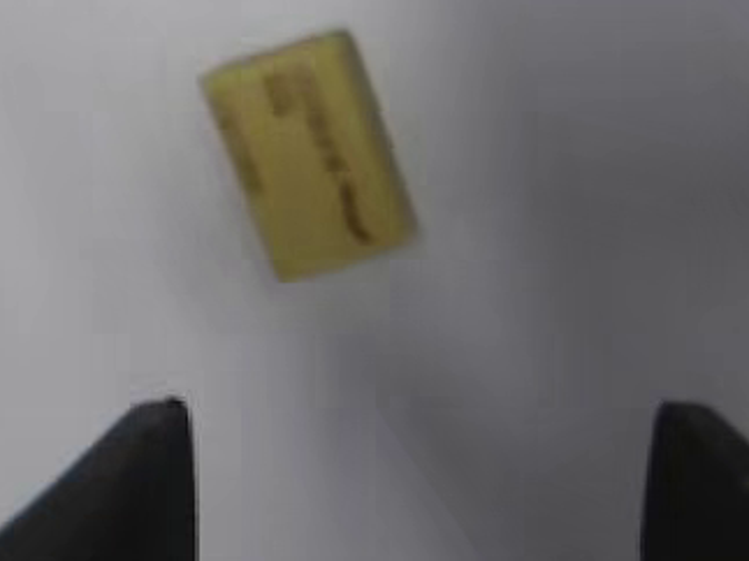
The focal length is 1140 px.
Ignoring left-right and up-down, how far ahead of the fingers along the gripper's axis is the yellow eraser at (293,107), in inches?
2.1 inches
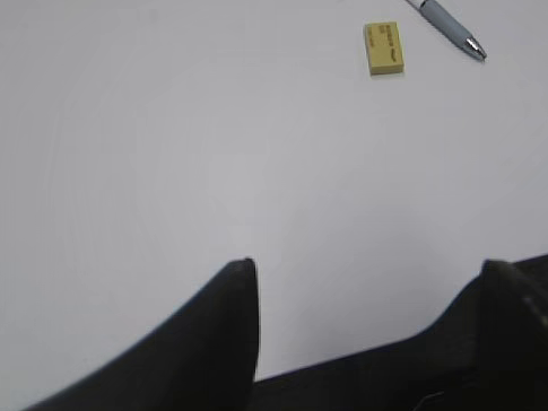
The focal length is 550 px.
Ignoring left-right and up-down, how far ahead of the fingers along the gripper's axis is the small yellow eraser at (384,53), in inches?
9.8 inches
